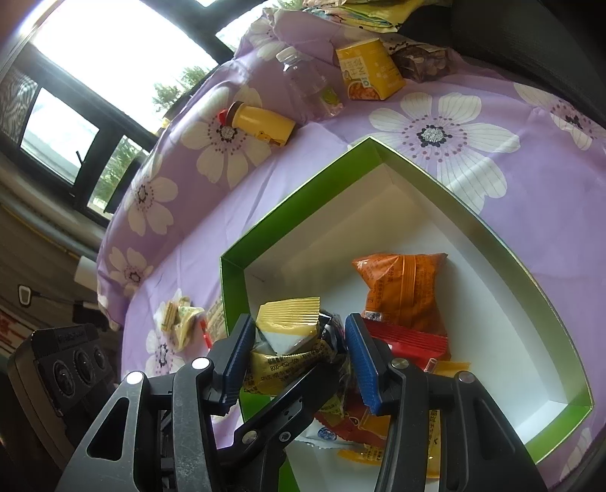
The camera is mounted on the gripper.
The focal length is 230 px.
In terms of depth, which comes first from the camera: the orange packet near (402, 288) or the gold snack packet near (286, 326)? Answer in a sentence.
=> Of the orange packet near (402, 288) and the gold snack packet near (286, 326), the shallower in depth is the gold snack packet.
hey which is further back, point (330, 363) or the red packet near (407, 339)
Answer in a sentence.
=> From the camera's viewpoint, the farther of point (330, 363) and the red packet near (407, 339) is the red packet near (407, 339).
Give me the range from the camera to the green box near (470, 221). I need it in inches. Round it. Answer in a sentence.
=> The green box near (470, 221) has a depth from the camera of 5 in.
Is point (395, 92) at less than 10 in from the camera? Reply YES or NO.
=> NO
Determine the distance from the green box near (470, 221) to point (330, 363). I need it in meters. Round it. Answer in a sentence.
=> Measured point to point, the green box near (470, 221) and point (330, 363) are 0.12 m apart.
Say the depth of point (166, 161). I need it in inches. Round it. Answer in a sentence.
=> Point (166, 161) sits 19 in from the camera.
